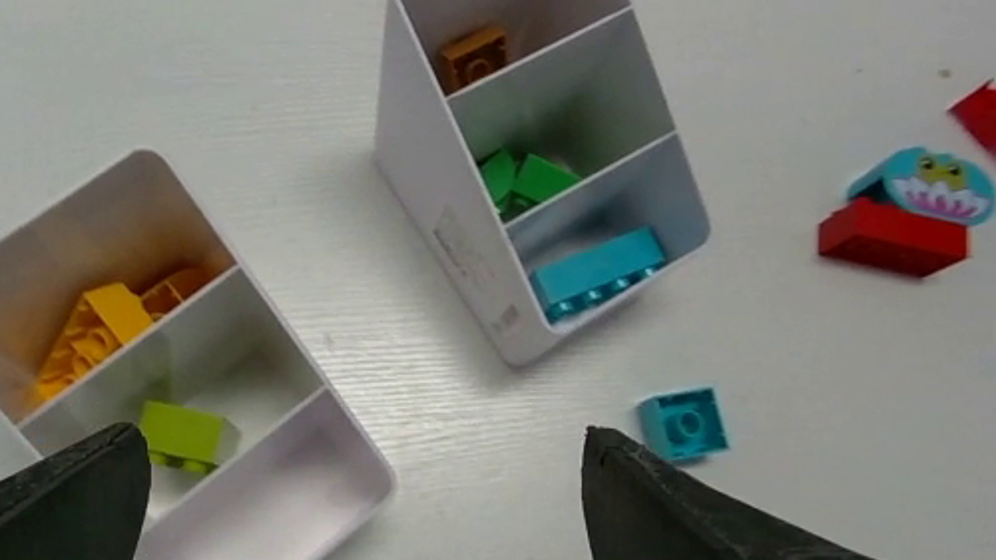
### In gripper-forward terms, how far away is the red lego near [889, 238] from the tips? Answer in mm. Just the number.
221

### how much to nudge the hand left or right for the red lego near [889, 238]
Answer in mm. Just the number. Positive means left.
-262

